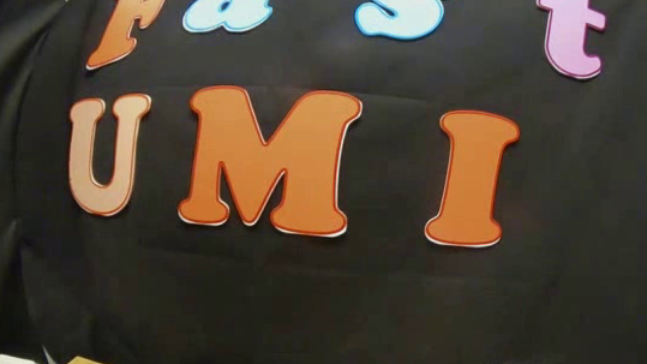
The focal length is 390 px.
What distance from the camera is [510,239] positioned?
723 millimetres

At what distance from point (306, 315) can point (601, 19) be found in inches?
41.44

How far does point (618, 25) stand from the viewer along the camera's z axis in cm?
69.3

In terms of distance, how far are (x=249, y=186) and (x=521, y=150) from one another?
0.570m

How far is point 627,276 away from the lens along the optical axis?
26.67 inches

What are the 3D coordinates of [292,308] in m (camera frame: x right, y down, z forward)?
(-0.081, 0.291, 0.779)

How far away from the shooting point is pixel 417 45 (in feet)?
2.454

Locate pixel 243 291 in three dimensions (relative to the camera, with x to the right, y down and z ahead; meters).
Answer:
(-0.188, 0.249, 0.792)

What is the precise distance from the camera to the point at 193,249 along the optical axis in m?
0.808

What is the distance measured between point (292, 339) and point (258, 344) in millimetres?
85

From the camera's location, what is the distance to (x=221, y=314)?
31.54 inches

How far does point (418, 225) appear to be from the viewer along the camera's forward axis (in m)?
0.746

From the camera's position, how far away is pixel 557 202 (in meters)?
0.710

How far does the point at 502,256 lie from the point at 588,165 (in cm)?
31.3

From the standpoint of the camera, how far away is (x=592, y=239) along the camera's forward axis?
0.696m

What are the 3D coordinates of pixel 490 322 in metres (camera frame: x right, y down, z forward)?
(0.350, 0.351, 0.728)

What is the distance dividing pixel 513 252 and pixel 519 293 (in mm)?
110

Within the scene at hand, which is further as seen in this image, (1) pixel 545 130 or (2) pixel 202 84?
(2) pixel 202 84

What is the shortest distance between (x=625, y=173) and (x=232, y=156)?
2.905 ft
